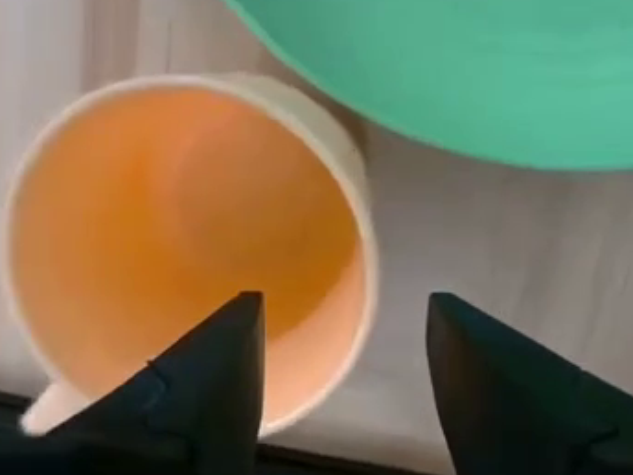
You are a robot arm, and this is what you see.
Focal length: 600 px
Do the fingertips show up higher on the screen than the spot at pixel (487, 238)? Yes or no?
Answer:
no
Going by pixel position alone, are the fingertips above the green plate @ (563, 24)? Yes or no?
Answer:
no
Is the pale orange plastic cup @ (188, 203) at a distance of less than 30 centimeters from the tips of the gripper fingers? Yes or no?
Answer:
yes
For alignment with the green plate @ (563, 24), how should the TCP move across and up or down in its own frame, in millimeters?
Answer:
right: 71 millimeters, up: 50 millimeters
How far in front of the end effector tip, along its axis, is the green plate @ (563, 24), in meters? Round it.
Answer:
approx. 0.10 meters
